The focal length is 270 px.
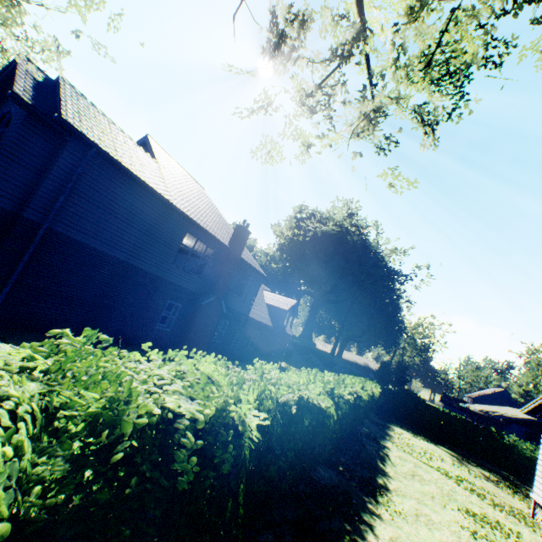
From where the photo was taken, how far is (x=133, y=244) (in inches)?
482

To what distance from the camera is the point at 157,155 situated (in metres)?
15.8

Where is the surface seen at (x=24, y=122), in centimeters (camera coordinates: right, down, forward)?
(-797, -480, 875)

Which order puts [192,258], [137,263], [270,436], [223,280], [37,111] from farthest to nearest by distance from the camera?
1. [192,258]
2. [223,280]
3. [137,263]
4. [37,111]
5. [270,436]

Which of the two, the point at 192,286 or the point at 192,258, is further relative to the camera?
the point at 192,258

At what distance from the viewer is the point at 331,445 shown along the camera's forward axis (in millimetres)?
9094

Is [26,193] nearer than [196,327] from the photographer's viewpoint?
Yes

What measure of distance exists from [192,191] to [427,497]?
62.5 feet

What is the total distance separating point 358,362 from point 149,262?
70.4 m

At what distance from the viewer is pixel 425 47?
146 inches

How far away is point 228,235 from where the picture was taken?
19.3m

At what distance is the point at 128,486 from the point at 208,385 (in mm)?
1088

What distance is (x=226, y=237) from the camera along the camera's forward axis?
60.3ft

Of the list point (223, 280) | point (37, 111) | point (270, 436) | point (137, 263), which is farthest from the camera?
point (223, 280)

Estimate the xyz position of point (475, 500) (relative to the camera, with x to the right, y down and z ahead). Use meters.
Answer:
(8.34, 9.38, 11.05)

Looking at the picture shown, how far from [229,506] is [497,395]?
81162mm

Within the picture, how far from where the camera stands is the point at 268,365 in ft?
25.2

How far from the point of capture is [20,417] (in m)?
1.73

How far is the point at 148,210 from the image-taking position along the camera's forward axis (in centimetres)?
1248

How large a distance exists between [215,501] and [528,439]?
36.8 m

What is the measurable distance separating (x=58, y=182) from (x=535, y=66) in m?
13.8

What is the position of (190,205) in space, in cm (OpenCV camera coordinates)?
(-462, -375, 1548)

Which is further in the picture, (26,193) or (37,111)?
(26,193)
